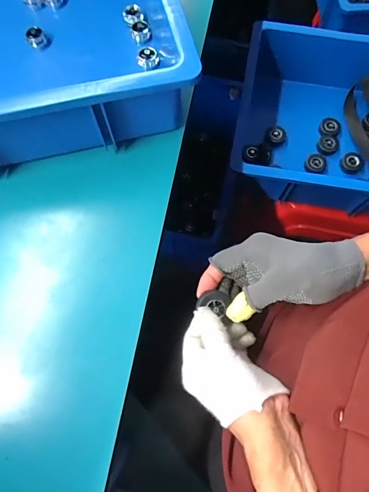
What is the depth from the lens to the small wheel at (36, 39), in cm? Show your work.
Opposite edges: (36, 26), (36, 49)
True span across the line of sight ≈ 2.8 cm
Span in the image = 49 − 26 = 23 px
Focal length ≈ 350 px
Distance from the camera = focal length × true span ÷ span in the image = 350 × 2.8 ÷ 23 = 42.6 cm
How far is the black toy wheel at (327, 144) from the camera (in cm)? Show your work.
Opposite edges: (316, 146), (338, 146)
True span across the line of sight ≈ 4.2 cm
Span in the image = 338 − 316 = 22 px
Distance from the camera = focal length × true span ÷ span in the image = 350 × 4.2 ÷ 22 = 66.8 cm
